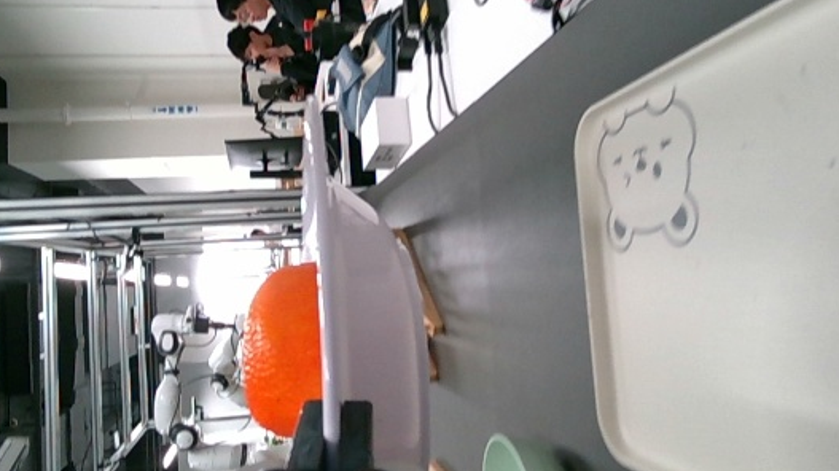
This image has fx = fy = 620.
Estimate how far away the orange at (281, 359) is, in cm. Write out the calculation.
Real size ≈ 5.8 cm
Edges: (281, 268), (281, 435)
Apparent size = 435 - 268 = 167 px
Distance = focal length * real size / apparent size = 620 * 5.8 / 167 = 21.5 cm
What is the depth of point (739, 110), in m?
0.335
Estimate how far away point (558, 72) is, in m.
0.549
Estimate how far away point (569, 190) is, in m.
0.537
